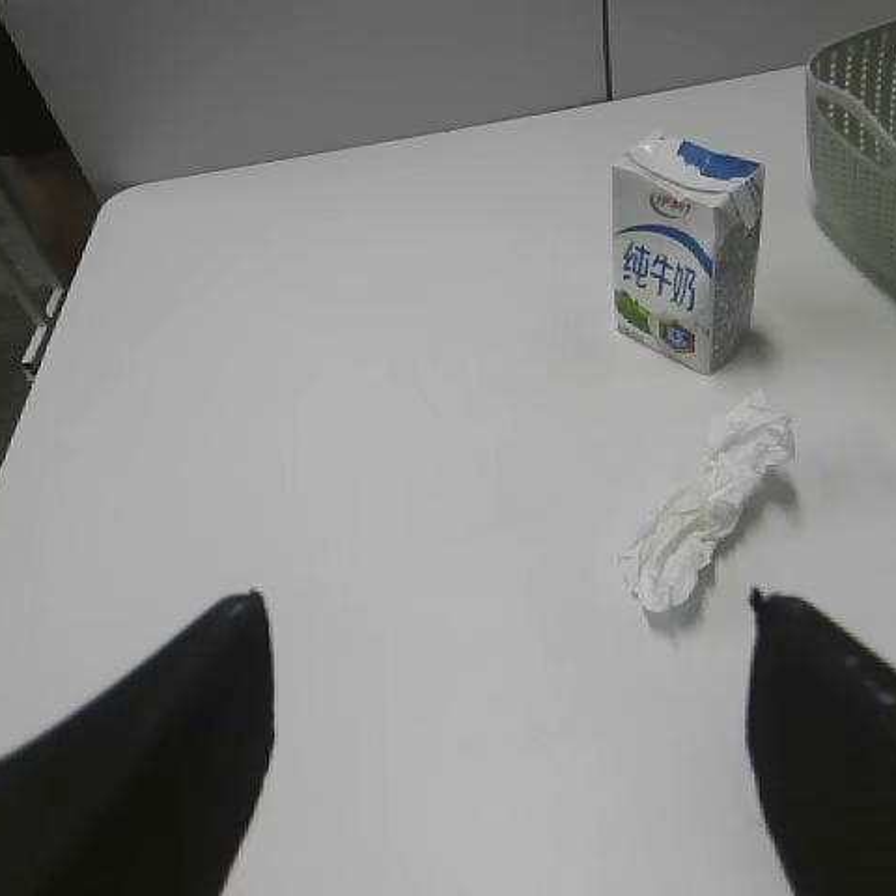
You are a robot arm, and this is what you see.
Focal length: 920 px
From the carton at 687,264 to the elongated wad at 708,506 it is 11.6 cm.
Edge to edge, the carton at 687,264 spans 6.9 cm.
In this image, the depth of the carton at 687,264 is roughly 42.7 cm.
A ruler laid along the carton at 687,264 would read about 10.9 cm.
